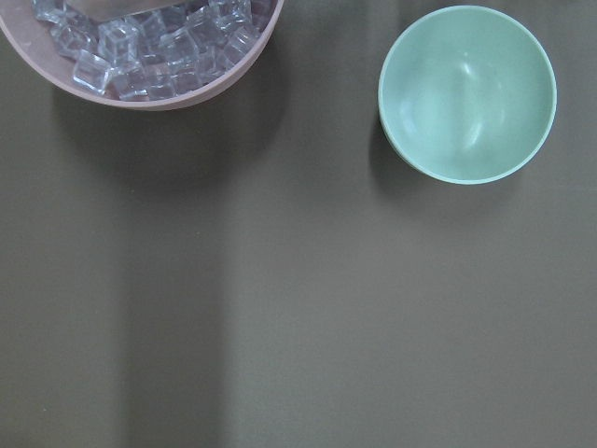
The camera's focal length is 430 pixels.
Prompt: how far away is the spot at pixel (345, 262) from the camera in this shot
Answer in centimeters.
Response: 38.0 cm

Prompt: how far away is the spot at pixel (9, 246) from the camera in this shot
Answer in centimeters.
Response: 37.2 cm

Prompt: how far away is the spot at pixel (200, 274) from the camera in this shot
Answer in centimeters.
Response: 37.7 cm

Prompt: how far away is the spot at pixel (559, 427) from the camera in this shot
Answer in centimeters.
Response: 38.4 cm

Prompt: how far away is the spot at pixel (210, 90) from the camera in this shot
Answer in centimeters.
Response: 28.7 cm

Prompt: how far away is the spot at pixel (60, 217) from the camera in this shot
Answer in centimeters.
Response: 37.3 cm

